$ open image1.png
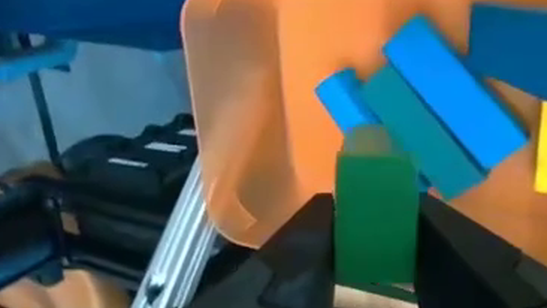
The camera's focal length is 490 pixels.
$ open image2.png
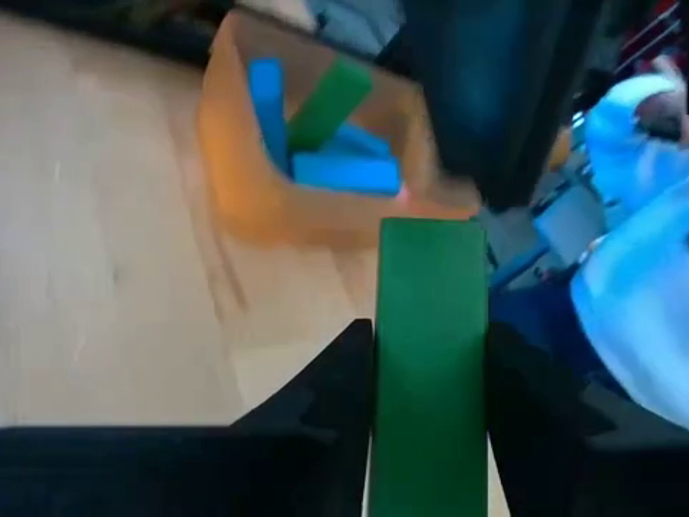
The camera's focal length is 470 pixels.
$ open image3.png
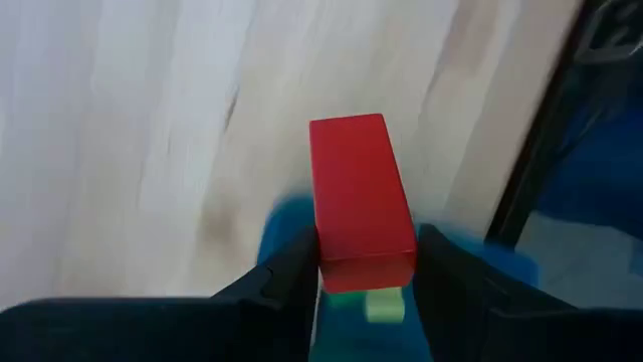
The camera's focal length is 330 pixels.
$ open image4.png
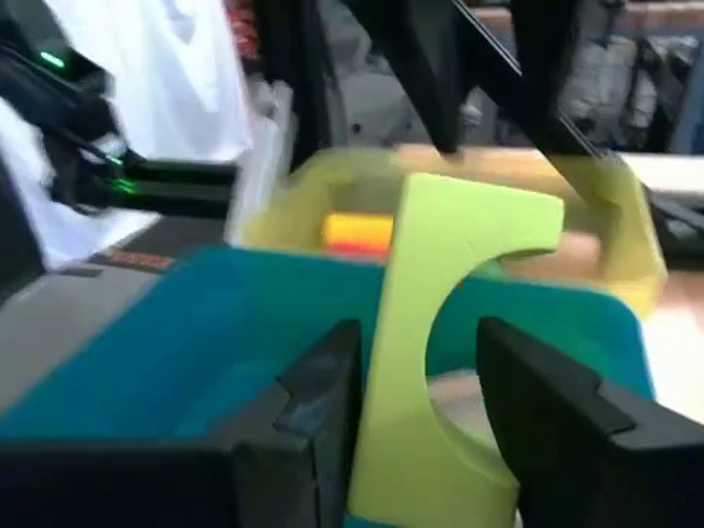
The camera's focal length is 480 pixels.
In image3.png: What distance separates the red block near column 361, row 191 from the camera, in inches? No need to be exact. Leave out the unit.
4

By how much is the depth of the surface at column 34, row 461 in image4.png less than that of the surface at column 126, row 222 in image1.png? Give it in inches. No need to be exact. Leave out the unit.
14

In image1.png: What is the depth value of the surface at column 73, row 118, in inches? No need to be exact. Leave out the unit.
73

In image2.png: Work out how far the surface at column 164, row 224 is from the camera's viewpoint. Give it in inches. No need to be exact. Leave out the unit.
10

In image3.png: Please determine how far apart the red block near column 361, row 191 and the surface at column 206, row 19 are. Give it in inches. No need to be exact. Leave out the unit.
7

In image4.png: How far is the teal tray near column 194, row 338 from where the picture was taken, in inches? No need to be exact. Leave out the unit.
9

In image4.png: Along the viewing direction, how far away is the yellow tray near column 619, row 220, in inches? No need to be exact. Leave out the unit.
10

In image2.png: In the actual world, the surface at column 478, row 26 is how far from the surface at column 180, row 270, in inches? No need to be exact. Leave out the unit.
8

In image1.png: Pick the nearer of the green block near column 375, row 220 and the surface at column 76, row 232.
green block near column 375, row 220

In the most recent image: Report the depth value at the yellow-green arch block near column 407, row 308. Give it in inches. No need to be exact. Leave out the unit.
3

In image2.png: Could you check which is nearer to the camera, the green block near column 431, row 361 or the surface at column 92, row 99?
green block near column 431, row 361

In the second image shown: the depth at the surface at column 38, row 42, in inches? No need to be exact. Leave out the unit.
10

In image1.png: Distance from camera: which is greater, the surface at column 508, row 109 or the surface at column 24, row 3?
surface at column 24, row 3

